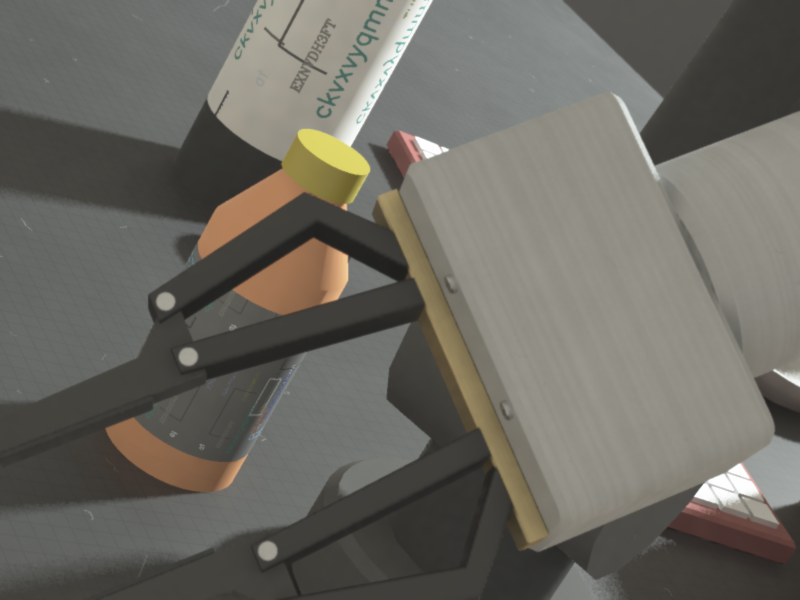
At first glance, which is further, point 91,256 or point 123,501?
point 91,256

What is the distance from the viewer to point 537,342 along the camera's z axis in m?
0.487

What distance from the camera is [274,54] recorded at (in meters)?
0.985

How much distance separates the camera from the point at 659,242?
49.8 cm

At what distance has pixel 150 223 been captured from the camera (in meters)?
0.962

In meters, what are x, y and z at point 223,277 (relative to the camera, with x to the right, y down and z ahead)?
(-0.044, -0.006, 0.501)

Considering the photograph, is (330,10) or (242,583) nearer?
(242,583)

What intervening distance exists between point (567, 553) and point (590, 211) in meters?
0.239

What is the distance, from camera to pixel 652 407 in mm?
487

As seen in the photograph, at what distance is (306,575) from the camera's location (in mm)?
742

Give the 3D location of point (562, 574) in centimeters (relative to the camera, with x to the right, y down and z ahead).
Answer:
(6.0, 10.2, 74.8)

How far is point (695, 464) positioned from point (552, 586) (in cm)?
27.0

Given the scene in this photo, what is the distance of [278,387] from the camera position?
0.764 metres

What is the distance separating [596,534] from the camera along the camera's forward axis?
68.9cm

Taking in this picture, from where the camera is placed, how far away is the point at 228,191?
1.010 meters

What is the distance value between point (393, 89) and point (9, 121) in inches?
15.98

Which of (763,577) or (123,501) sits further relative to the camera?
(763,577)

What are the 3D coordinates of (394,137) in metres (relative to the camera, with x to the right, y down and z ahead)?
(-0.003, -0.098, 1.221)

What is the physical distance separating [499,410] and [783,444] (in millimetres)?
671

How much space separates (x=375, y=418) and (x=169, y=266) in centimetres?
12.0

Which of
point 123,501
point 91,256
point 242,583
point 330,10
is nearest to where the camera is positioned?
point 242,583

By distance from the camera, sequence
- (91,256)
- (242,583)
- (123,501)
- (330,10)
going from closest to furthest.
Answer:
(242,583), (123,501), (91,256), (330,10)

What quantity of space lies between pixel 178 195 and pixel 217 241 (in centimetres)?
27.2
